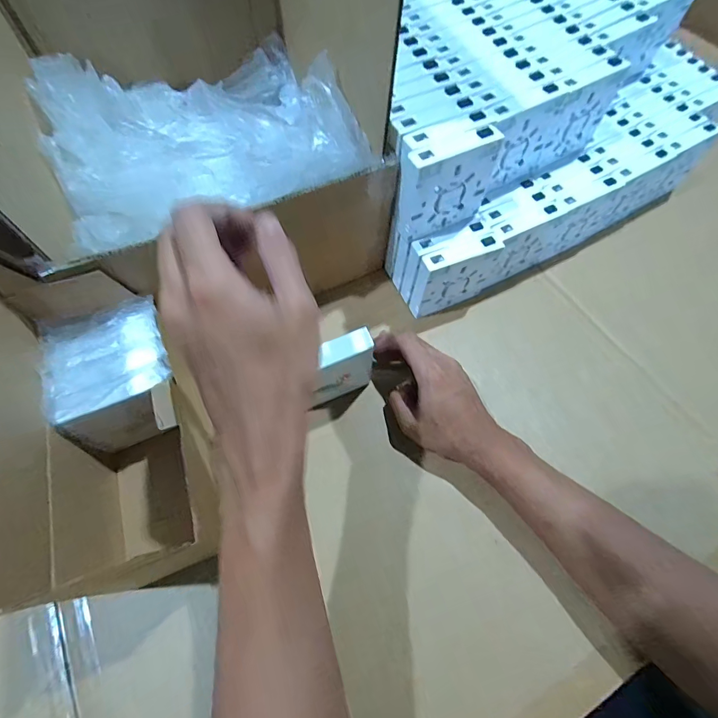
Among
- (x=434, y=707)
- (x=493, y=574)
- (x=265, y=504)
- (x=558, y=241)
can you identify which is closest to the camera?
(x=265, y=504)

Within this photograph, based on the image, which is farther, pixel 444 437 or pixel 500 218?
pixel 500 218

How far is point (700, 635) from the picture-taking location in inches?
10.29

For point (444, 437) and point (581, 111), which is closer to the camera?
point (444, 437)

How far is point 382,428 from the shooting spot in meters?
0.39

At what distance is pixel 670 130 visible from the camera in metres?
0.48

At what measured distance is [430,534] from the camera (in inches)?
13.92

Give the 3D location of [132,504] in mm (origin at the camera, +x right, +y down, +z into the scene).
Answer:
(-209, 134, 353)

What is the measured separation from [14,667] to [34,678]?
19 millimetres

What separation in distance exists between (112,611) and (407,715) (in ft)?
0.83

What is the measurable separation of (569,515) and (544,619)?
90 millimetres

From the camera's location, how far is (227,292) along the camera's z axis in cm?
18.8

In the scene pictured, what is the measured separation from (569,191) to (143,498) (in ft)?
1.77

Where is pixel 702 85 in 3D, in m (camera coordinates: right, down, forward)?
(0.438, -0.351, 0.512)

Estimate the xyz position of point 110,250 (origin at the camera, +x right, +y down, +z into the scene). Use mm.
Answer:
(-194, -85, 297)

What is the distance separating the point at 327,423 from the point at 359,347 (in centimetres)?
9.7

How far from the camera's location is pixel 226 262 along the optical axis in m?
0.20

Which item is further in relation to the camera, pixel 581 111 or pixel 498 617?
pixel 581 111

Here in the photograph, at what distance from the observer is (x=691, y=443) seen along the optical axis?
0.40 meters

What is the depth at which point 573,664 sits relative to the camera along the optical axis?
0.31m

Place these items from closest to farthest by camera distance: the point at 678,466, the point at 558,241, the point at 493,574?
the point at 493,574 < the point at 678,466 < the point at 558,241

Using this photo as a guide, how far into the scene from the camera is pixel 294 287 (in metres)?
0.21

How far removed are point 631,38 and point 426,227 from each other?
1.031 feet
